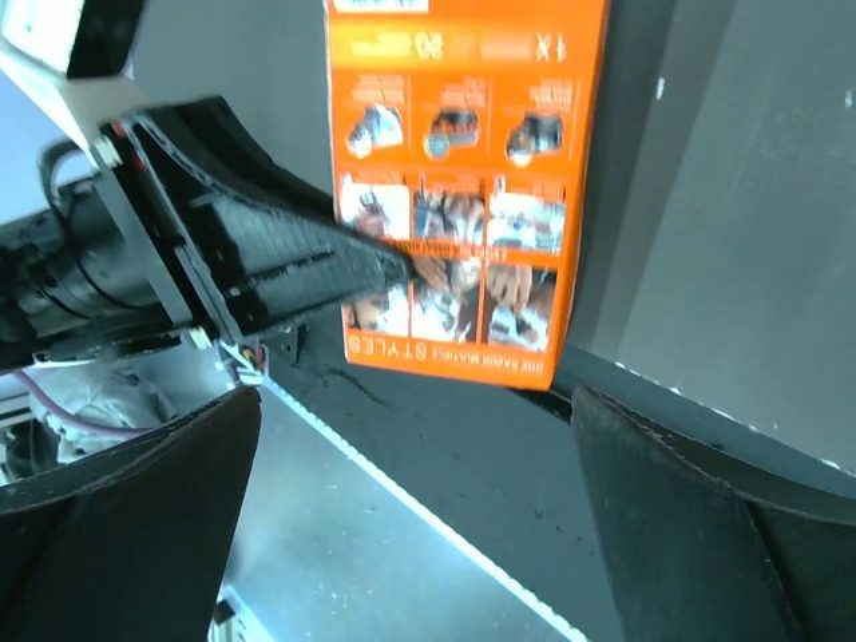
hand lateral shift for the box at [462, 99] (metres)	0.017 right
